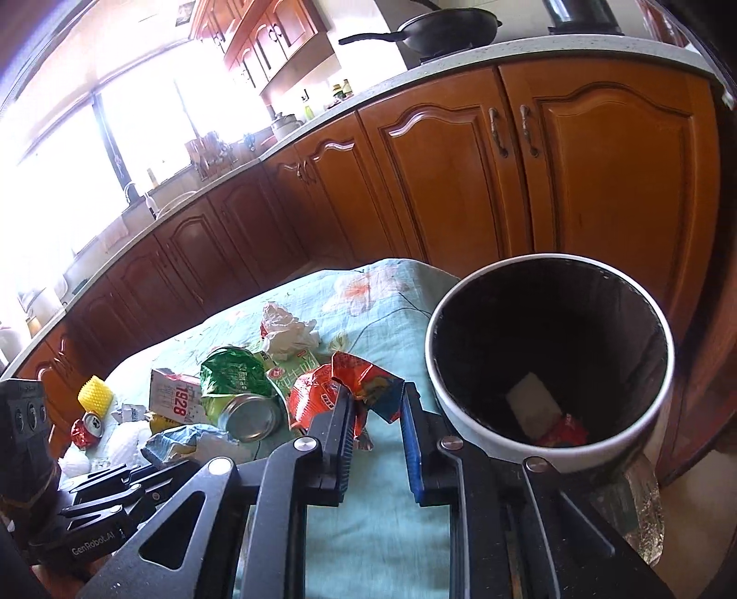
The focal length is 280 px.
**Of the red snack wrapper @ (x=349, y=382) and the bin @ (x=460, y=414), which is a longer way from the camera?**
The bin

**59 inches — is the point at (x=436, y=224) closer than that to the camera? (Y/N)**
Y

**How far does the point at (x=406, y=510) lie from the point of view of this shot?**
13.3 centimetres

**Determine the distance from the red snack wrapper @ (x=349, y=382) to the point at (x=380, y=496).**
8.5 centimetres

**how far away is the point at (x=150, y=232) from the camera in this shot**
102.4 centimetres

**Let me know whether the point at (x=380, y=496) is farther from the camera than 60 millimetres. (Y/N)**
Y

